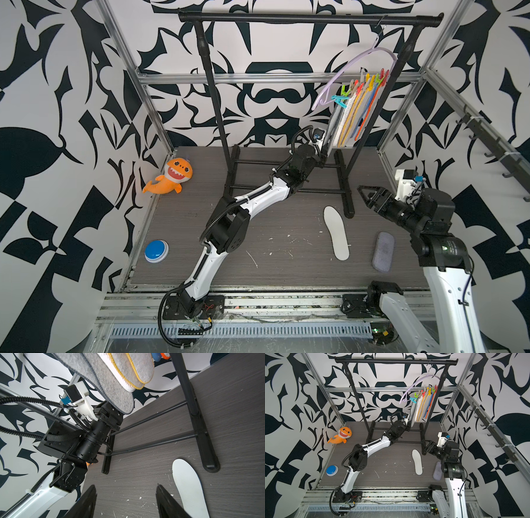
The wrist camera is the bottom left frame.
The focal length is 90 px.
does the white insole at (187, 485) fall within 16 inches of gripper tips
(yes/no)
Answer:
yes
